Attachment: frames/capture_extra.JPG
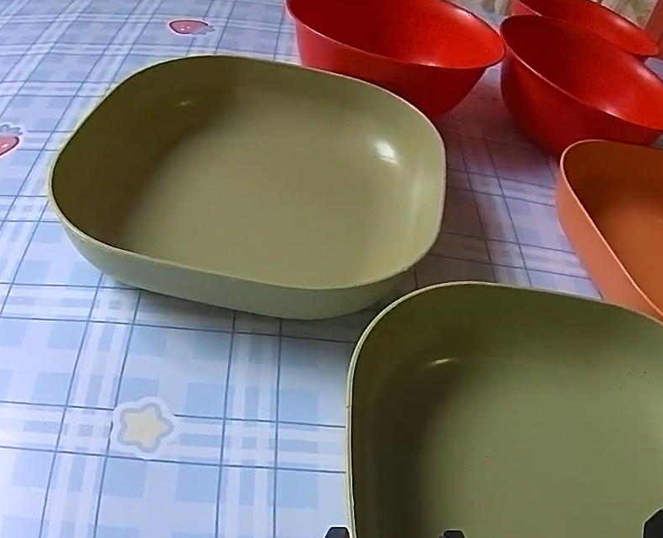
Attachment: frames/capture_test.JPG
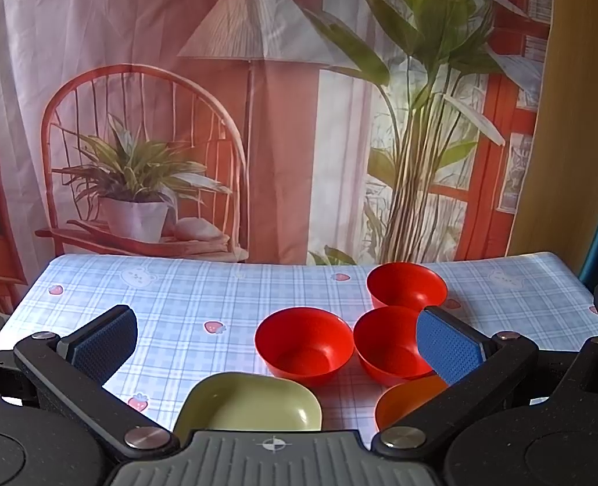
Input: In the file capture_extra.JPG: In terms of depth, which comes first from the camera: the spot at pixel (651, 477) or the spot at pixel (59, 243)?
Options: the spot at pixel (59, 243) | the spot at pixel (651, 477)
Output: the spot at pixel (651, 477)
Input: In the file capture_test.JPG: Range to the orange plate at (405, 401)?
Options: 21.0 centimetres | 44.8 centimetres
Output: 44.8 centimetres
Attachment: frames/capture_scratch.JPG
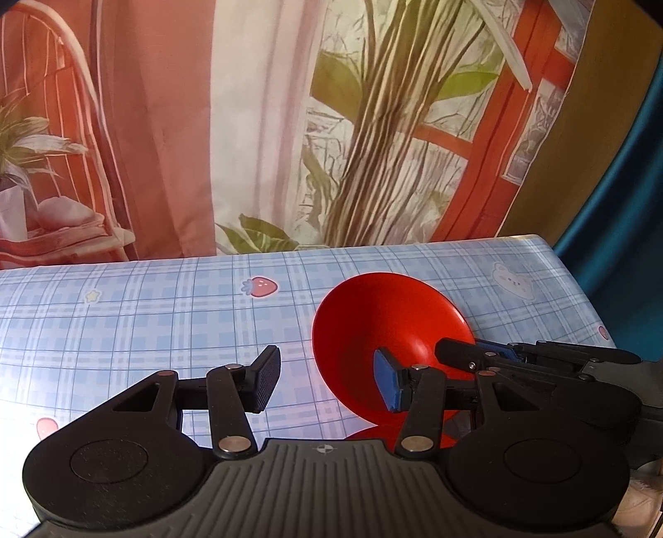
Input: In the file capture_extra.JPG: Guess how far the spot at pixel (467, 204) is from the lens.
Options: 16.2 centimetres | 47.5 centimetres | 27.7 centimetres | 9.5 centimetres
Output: 27.7 centimetres
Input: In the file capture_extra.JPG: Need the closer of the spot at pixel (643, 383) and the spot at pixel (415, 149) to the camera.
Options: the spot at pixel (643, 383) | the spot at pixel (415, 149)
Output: the spot at pixel (643, 383)
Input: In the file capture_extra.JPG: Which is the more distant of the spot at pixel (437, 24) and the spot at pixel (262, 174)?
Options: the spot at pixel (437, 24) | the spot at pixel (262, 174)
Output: the spot at pixel (437, 24)
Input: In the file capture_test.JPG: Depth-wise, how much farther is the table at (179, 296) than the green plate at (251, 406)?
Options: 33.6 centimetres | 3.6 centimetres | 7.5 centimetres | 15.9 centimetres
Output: 15.9 centimetres
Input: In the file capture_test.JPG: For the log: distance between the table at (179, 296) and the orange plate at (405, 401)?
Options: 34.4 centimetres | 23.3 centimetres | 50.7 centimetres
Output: 34.4 centimetres
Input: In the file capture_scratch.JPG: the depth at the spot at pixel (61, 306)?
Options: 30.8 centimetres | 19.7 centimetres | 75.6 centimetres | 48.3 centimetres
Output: 19.7 centimetres
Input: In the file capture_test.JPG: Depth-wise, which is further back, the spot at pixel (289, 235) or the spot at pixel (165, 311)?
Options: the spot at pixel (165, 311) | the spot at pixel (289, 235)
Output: the spot at pixel (289, 235)
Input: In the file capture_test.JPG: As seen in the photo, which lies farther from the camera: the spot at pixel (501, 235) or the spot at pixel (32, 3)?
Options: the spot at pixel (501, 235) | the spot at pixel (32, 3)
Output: the spot at pixel (501, 235)
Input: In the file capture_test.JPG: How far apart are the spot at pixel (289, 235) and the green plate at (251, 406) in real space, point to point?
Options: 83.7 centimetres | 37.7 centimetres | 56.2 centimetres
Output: 37.7 centimetres
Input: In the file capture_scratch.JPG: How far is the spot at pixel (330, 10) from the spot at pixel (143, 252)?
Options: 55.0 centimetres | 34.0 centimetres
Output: 34.0 centimetres
